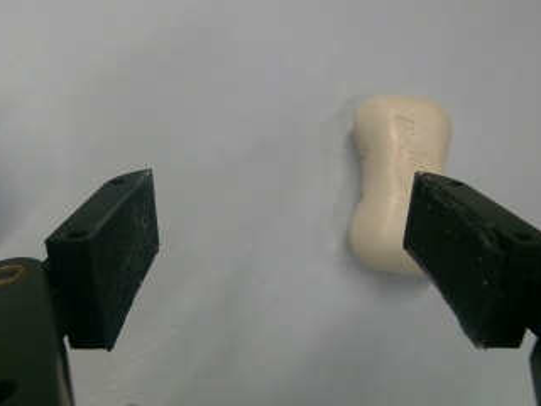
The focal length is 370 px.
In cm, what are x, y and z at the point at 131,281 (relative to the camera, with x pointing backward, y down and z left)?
(-8.7, 1.9, 3.4)

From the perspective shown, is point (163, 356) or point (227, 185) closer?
point (163, 356)

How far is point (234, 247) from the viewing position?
193 millimetres

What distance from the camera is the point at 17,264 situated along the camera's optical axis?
0.230 ft

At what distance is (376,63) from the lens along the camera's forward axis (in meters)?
0.23

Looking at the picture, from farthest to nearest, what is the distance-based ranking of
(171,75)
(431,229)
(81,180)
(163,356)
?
1. (171,75)
2. (81,180)
3. (163,356)
4. (431,229)

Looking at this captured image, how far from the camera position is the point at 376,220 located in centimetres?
17.3

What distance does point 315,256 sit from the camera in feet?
0.64

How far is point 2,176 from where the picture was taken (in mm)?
194

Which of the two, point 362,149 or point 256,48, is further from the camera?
point 256,48

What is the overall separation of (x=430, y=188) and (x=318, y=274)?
0.344ft

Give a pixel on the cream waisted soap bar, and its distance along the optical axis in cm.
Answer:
(396, 181), 17.5 cm

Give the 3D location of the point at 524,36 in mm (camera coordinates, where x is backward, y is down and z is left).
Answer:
(-240, -107, -164)

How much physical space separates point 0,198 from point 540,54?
1.092 feet

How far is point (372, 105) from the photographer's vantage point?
0.19 metres

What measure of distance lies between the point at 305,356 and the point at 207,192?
0.10 metres

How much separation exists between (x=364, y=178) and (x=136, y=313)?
0.13 metres

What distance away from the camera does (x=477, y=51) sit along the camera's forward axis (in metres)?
0.23
